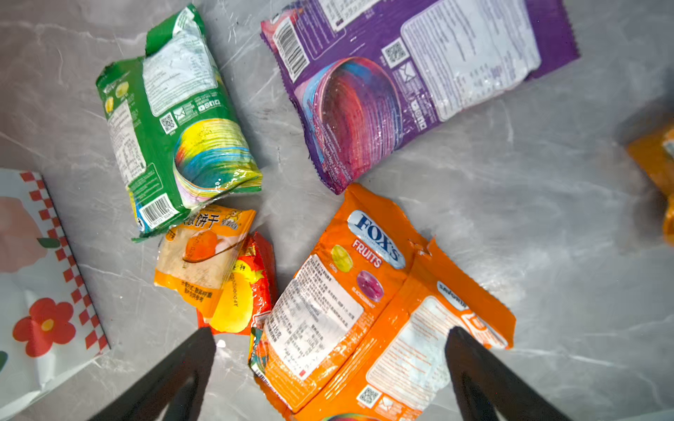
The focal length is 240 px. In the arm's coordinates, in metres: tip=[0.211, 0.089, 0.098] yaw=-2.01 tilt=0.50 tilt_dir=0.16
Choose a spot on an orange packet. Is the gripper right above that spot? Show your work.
Orange packet: at (352, 275)
Where the gripper would land: (351, 286)
Error right in the image ~ 0.000 m
Error up in the image ~ 0.007 m
Image right, in the arm's axes = (cos(yaw), sin(yaw)) = (cos(-2.01), sin(-2.01)) = (-0.425, -0.905)
Image up, in the arm's axes = (-sin(yaw), cos(yaw)) = (0.905, -0.425)
Move = error right * image right + error up * image up = 0.000 * (-0.425, -0.905) + 0.007 * (0.905, -0.425) = (0.006, -0.003) m
Goal = tip + move = (0.211, 0.089) + (0.006, -0.003) = (0.217, 0.086) m
Distance to move = sqrt(0.006**2 + (-0.003)**2) = 0.007 m
Lined up (within 0.02 m)? 0.007 < 0.02, so yes
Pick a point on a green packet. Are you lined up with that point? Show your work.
Green packet: at (183, 156)
Where the gripper would land: (351, 286)
Error right in the image ~ -0.131 m
Error up in the image ~ 0.079 m
Image right, in the arm's axes = (cos(yaw), sin(yaw)) = (cos(-2.01), sin(-2.01)) = (-0.425, -0.905)
Image up, in the arm's axes = (-sin(yaw), cos(yaw)) = (0.905, -0.425)
Move = error right * image right + error up * image up = -0.131 * (-0.425, -0.905) + 0.079 * (0.905, -0.425) = (0.127, 0.085) m
Goal = tip + move = (0.211, 0.089) + (0.127, 0.085) = (0.338, 0.174) m
Distance to move = sqrt(0.127**2 + 0.085**2) = 0.153 m
Lined up (within 0.02 m)? 0.153 >= 0.02, so no
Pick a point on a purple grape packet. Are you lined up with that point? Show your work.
Purple grape packet: at (384, 66)
Where the gripper would land: (351, 286)
Error right in the image ~ 0.018 m
Error up in the image ~ 0.122 m
Image right, in the arm's axes = (cos(yaw), sin(yaw)) = (cos(-2.01), sin(-2.01)) = (-0.425, -0.905)
Image up, in the arm's axes = (-sin(yaw), cos(yaw)) = (0.905, -0.425)
Move = error right * image right + error up * image up = 0.018 * (-0.425, -0.905) + 0.122 * (0.905, -0.425) = (0.103, -0.068) m
Goal = tip + move = (0.211, 0.089) + (0.103, -0.068) = (0.314, 0.021) m
Distance to move = sqrt(0.103**2 + (-0.068)**2) = 0.123 m
Lined up (within 0.02 m)? 0.123 >= 0.02, so no
